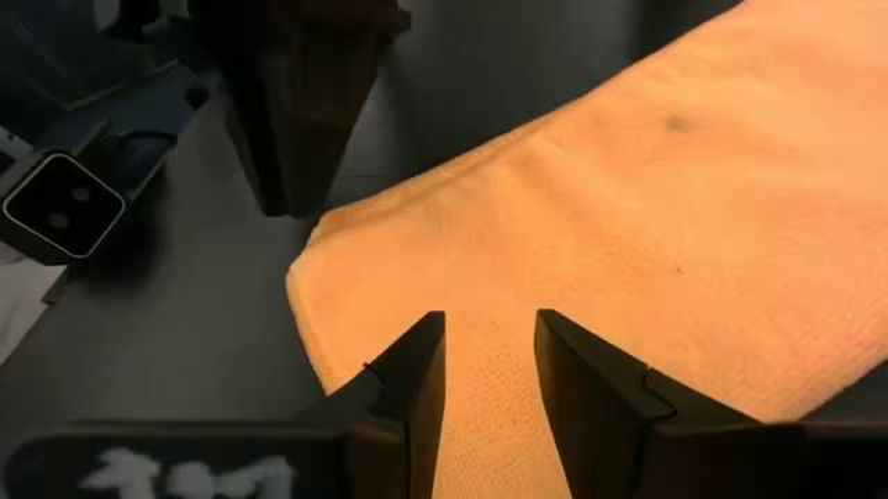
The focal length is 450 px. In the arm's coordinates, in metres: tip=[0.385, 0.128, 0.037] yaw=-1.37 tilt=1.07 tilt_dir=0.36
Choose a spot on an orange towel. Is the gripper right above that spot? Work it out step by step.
Orange towel: at (670, 214)
Going straight down, the gripper lands at: (519, 394)
Gap right in the picture ~ 0.063 m
Gap up in the picture ~ 0.062 m
Picture right, in the arm's axes = (cos(yaw), sin(yaw)) = (cos(-1.37), sin(-1.37)) = (0.199, -0.980)
Picture up, in the arm's axes = (-sin(yaw), cos(yaw)) = (0.980, 0.199)
Move = gap right * picture right + gap up * picture up = 0.063 * (0.199, -0.980) + 0.062 * (0.980, 0.199) = (0.073, -0.049) m
New position = tip + move = (0.385, 0.128) + (0.073, -0.049) = (0.458, 0.079) m
Distance to move = sqrt(0.073**2 + (-0.049)**2) = 0.088 m
Lined up (within 0.02 m)? 0.088 >= 0.02, so no
